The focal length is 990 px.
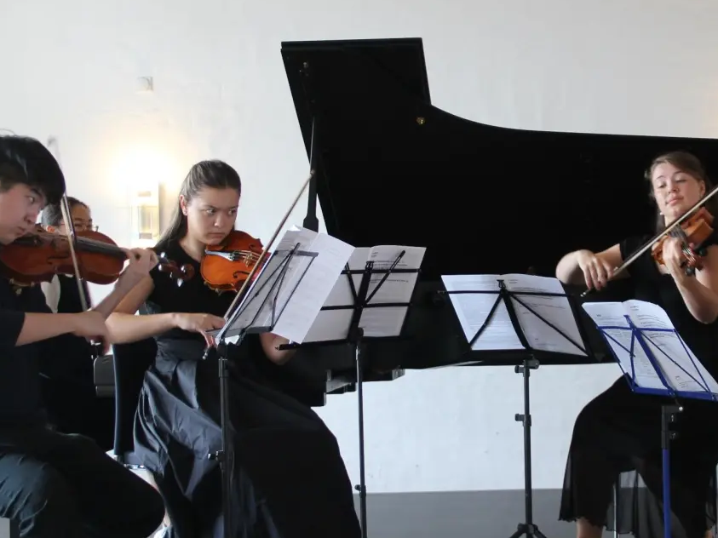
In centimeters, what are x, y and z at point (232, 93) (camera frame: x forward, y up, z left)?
(515, 90, 64)

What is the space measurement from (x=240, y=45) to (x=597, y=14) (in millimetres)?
1816

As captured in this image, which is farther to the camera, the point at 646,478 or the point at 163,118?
the point at 163,118

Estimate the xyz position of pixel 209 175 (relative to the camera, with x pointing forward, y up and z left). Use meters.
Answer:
(2.60, 0.24, 0.38)

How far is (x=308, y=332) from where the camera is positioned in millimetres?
2208

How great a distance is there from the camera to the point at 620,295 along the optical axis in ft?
9.21

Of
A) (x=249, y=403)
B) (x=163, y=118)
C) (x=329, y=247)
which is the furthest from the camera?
(x=163, y=118)

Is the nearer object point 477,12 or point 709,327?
point 709,327

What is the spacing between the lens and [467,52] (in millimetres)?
4965

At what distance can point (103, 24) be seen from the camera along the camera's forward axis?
5.26 meters

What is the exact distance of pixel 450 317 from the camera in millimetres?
2669

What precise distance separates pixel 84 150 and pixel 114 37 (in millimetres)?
600

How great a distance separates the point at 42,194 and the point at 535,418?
3165 mm

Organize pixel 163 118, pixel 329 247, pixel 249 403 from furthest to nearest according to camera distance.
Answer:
pixel 163 118 > pixel 249 403 > pixel 329 247

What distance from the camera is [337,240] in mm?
2041

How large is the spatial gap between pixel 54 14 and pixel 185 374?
11.0 feet

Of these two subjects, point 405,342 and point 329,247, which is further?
point 405,342

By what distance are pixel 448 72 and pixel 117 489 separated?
3252 millimetres

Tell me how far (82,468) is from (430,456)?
2.91 metres

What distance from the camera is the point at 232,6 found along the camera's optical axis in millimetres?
5151

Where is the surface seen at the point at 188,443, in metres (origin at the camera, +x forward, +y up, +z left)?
(2.50, -0.43, 0.42)

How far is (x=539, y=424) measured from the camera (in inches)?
191

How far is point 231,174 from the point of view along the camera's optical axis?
2.62 m
